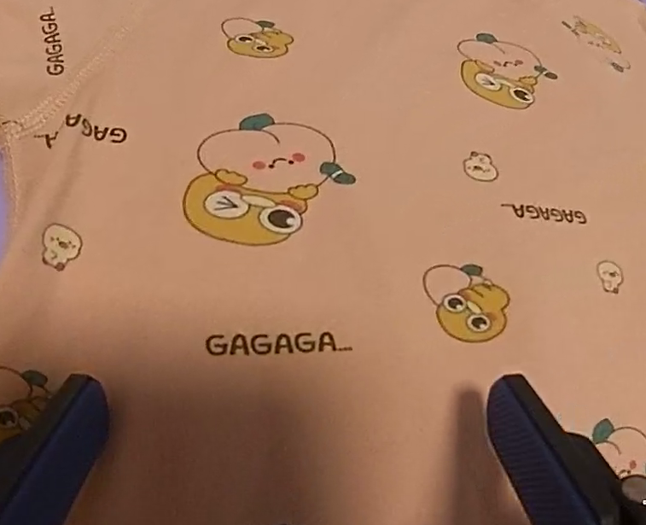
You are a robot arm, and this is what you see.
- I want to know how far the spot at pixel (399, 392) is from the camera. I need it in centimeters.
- 12.6cm
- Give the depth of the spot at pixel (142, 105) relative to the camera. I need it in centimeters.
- 14.7cm
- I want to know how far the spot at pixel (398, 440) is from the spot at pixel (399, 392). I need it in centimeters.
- 1.2cm
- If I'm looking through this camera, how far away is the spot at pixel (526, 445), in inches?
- 3.8in
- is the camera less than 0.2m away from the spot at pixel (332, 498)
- yes
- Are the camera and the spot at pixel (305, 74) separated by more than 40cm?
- no
